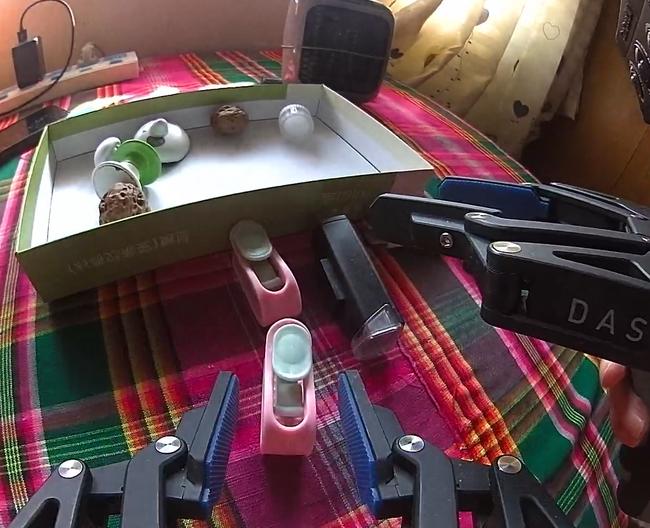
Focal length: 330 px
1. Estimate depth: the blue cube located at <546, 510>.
The camera can't see the blue cube from here.
2. From where the camera stands, is the point at <510, 137> or the point at <281, 422> closer?
The point at <281, 422>.
